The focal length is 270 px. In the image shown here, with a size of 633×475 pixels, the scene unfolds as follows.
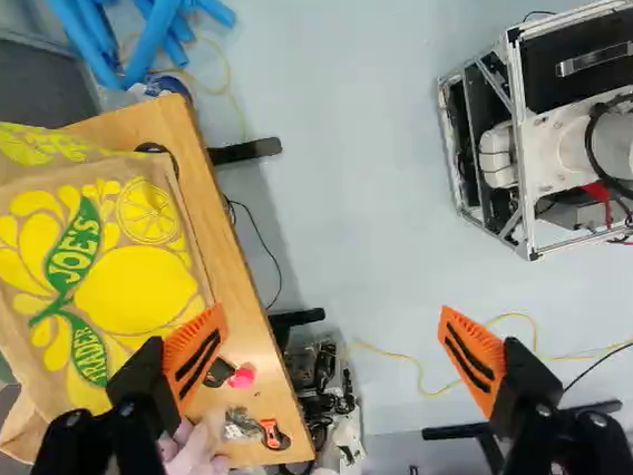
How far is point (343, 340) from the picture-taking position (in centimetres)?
146.1

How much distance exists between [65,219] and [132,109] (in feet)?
0.800

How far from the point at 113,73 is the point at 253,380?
3.774ft

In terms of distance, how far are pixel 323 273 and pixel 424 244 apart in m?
0.508

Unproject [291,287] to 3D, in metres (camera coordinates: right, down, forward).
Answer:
(-0.130, 0.259, 1.383)

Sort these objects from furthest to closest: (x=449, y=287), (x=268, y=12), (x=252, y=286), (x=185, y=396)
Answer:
(x=449, y=287) → (x=268, y=12) → (x=252, y=286) → (x=185, y=396)

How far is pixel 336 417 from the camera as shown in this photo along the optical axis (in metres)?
1.116

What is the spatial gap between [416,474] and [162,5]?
2.840m

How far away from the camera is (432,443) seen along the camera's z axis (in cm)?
166.3

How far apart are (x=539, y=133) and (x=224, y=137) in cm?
109.2

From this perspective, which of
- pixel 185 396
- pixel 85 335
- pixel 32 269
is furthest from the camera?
pixel 85 335

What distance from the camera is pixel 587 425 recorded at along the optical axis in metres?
0.087

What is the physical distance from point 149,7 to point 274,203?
0.784m

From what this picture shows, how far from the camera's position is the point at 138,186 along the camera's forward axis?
1.526ft

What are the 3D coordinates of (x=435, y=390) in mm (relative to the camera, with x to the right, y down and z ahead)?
(722, 934, 1518)

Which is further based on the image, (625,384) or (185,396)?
(625,384)

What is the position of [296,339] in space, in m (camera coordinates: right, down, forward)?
(-0.111, 0.580, 1.487)

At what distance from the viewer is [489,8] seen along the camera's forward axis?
3.099 feet

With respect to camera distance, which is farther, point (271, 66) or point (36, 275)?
point (271, 66)

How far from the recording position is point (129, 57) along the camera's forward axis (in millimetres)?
1083

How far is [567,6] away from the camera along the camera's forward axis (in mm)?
902

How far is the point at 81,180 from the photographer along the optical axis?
0.395 metres

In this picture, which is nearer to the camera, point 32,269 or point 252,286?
point 32,269
